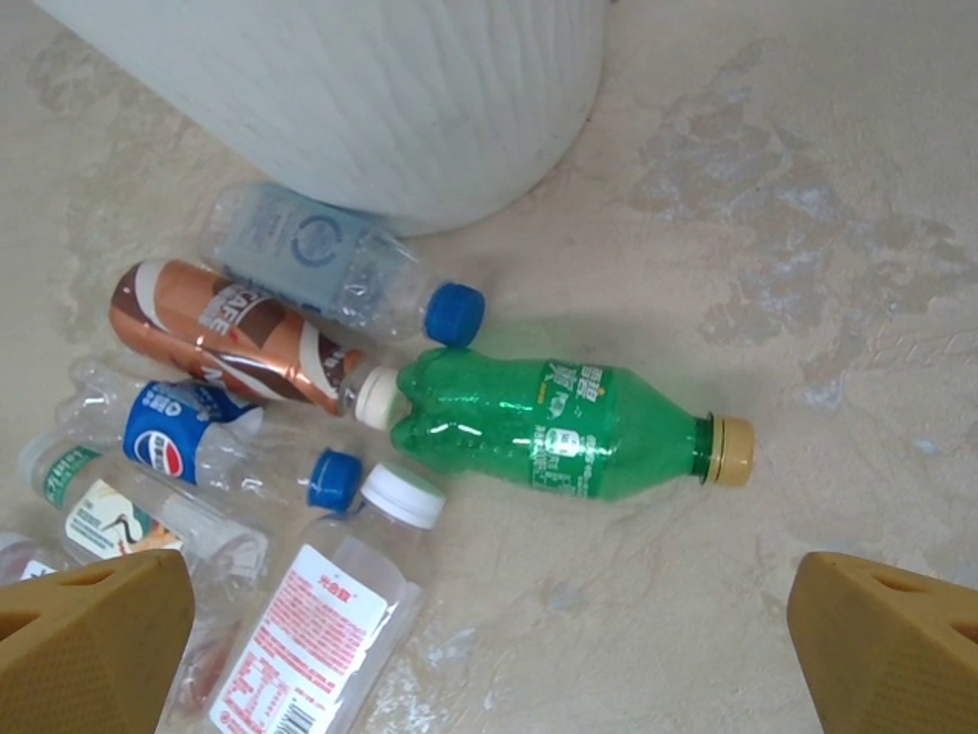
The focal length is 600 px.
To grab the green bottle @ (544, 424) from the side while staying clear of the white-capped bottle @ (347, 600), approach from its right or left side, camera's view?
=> right
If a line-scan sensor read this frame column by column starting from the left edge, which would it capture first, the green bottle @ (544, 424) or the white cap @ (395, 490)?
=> the white cap
